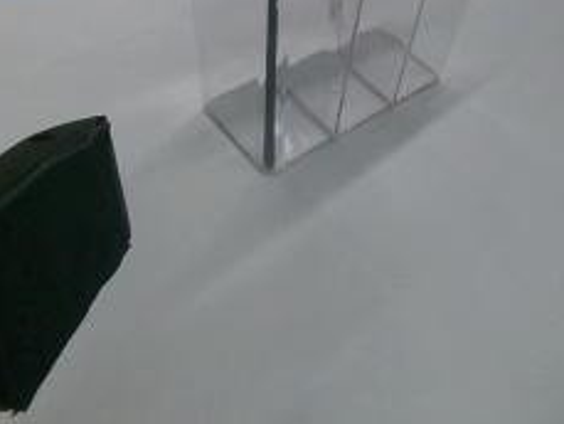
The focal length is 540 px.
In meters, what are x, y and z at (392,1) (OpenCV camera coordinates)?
(0.046, -0.087, 0.213)

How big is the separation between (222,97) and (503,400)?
176 mm

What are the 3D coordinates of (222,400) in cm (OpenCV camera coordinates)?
(-2.1, 6.7, 19.7)

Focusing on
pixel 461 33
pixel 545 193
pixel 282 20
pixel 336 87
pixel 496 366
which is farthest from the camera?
pixel 461 33

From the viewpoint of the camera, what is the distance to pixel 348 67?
230 mm

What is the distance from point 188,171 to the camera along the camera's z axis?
0.257 m

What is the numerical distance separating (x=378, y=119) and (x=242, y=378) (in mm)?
151

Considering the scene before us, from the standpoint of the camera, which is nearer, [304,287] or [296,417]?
[296,417]

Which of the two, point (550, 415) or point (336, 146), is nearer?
point (550, 415)

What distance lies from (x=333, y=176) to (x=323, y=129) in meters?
0.023

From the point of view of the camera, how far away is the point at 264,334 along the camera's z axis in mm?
212

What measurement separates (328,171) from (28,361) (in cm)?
20.1

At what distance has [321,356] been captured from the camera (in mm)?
207

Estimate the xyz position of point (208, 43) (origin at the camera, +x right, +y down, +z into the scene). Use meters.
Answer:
(-0.032, -0.073, 0.234)

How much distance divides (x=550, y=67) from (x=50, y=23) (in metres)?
0.299

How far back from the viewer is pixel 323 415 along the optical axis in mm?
194

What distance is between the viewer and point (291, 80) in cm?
21.1

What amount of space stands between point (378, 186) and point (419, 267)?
0.153 ft

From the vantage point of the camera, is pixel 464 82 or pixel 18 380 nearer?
pixel 18 380

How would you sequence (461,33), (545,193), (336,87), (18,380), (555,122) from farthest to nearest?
(461,33)
(555,122)
(545,193)
(336,87)
(18,380)

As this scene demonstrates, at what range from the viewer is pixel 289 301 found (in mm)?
220

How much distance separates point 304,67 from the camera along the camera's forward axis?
0.210 m

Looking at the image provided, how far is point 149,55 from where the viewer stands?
303mm
